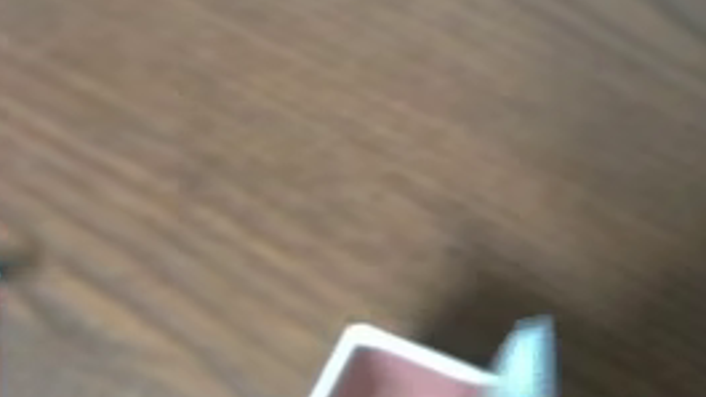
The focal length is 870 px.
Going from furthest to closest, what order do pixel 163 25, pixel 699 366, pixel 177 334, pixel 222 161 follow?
1. pixel 163 25
2. pixel 222 161
3. pixel 177 334
4. pixel 699 366

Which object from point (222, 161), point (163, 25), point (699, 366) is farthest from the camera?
point (163, 25)

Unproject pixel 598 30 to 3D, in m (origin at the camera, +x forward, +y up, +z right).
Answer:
(0.354, 0.071, 0.103)

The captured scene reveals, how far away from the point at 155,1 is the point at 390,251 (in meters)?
0.145

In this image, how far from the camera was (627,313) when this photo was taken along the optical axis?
0.311 m

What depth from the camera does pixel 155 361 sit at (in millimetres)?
322

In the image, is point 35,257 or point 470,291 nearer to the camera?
point 470,291

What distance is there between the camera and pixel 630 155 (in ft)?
1.091

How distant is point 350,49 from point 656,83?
12.7 cm

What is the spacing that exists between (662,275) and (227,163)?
0.565 ft

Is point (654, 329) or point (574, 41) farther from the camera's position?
point (574, 41)

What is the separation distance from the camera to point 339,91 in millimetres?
354

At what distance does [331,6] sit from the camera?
369 mm

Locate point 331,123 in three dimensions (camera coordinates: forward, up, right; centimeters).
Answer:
(34.9, 2.9, -0.7)

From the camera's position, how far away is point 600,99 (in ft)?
1.125

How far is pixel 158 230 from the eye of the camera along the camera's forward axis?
13.37 inches

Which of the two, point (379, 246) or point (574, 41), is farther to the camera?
point (574, 41)

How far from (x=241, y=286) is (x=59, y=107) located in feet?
0.340

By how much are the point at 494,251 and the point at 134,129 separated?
147 mm

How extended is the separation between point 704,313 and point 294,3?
207 mm

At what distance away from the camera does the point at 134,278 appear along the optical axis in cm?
33.4

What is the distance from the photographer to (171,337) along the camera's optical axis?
0.325 m

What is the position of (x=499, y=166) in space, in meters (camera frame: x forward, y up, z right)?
(0.336, 0.013, 0.058)
